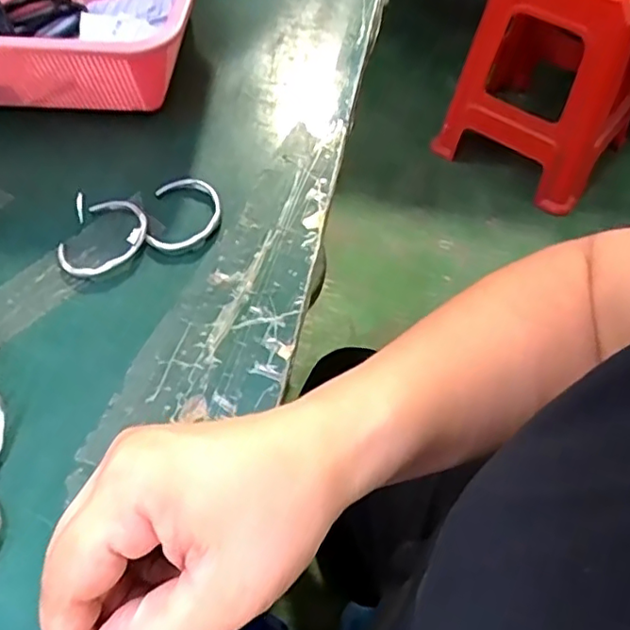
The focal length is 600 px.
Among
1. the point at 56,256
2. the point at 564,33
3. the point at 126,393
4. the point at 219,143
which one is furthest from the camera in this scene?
the point at 564,33

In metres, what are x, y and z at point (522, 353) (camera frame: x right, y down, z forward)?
(0.094, 0.017, 0.272)

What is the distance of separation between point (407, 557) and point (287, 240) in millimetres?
229

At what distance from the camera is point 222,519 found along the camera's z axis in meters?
0.182

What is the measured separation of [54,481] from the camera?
1.105 ft

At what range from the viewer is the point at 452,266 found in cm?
130.1

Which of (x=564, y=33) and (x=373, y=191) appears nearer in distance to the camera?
(x=564, y=33)

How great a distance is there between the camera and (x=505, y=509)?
20.4 cm

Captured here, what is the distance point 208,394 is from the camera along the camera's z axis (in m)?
0.363

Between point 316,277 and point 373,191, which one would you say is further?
point 373,191

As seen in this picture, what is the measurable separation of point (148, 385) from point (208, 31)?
1.194 feet

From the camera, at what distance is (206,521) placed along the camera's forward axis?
18.1 cm

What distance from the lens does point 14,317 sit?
395 millimetres

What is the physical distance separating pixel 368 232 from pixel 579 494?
1.160 m

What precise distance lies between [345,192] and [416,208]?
178 millimetres

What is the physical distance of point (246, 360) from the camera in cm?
37.6

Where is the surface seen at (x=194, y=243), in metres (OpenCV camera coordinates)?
(-0.085, -0.050, 0.427)

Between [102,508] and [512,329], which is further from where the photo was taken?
[512,329]

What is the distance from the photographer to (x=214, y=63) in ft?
1.792

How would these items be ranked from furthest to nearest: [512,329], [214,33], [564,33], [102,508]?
[564,33] → [214,33] → [512,329] → [102,508]

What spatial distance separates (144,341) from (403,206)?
1134 millimetres

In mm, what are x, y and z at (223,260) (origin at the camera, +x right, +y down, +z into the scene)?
(-63, -38, 420)
